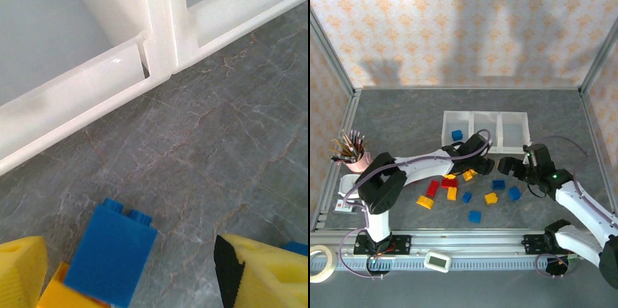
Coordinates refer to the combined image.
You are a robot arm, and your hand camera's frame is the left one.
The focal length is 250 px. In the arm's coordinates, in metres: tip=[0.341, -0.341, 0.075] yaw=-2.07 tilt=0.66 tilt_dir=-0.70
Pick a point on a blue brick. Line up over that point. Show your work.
Blue brick: pixel (108, 260)
Going straight down, the gripper lands at: (120, 239)
Gap right in the image ≈ -0.006 m
Gap up in the image ≈ -0.009 m
Image right, in the arm's axes = (cos(yaw), sin(yaw)) = (cos(-2.07), sin(-2.07)) = (-0.479, -0.878)
Image up, in the arm's axes = (-sin(yaw), cos(yaw)) = (0.878, -0.479)
Move = gap right × image right + gap up × image up = -0.006 × (-0.479, -0.878) + (-0.009) × (0.878, -0.479) = (-0.005, 0.010) m
New position = tip + move = (0.341, -0.341) + (-0.005, 0.010) = (0.336, -0.331) m
Distance to move = √((-0.005)² + 0.010²) = 0.011 m
Lined up already (within 0.02 m)? 0.011 < 0.02, so yes
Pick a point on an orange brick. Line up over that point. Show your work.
Orange brick: pixel (61, 294)
Going straight down, the gripper lands at: (120, 239)
Gap right in the image ≈ -0.026 m
Gap up in the image ≈ -0.022 m
Image right, in the arm's axes = (cos(yaw), sin(yaw)) = (cos(-2.07), sin(-2.07)) = (-0.479, -0.878)
Image up, in the arm's axes = (-sin(yaw), cos(yaw)) = (0.878, -0.479)
Move = gap right × image right + gap up × image up = -0.026 × (-0.479, -0.878) + (-0.022) × (0.878, -0.479) = (-0.007, 0.033) m
New position = tip + move = (0.341, -0.341) + (-0.007, 0.033) = (0.334, -0.308) m
Distance to move = √((-0.007)² + 0.033²) = 0.034 m
Lined up already (within 0.02 m)? 0.034 ≥ 0.02, so no
